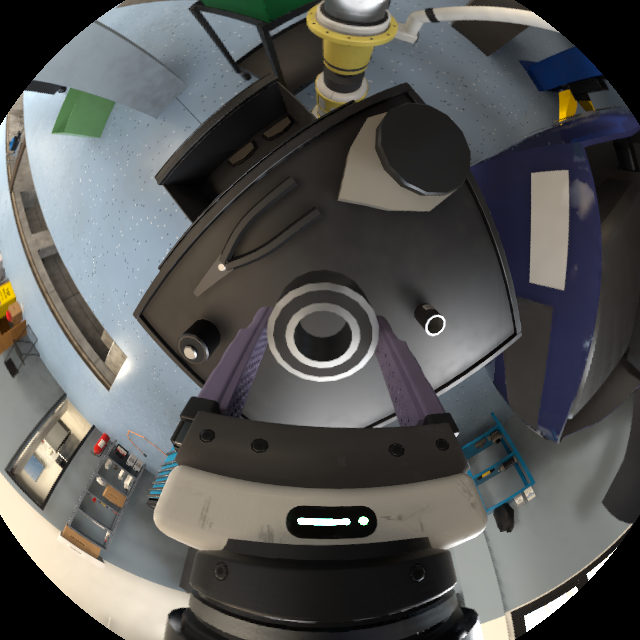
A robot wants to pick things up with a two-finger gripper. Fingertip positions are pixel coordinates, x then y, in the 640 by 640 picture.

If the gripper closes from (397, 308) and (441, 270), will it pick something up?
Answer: No

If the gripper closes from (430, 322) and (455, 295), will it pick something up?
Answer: No

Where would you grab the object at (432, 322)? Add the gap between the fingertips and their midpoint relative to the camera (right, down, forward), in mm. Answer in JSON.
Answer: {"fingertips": [[412, 328], [438, 301]], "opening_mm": 49, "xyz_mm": [135, -6, 267]}

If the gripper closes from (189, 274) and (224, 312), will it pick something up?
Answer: No

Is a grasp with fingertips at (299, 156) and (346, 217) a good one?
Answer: No

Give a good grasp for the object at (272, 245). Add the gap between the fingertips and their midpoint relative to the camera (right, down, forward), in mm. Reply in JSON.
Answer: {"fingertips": [[227, 224], [264, 270]], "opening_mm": 70, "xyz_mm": [-86, -83, 240]}

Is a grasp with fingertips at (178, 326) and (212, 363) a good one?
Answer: Yes

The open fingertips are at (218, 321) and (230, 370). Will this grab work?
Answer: No

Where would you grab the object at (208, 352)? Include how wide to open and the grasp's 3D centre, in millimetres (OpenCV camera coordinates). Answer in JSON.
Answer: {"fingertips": [[182, 322], [219, 357]], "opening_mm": 68, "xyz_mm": [-159, 28, 272]}

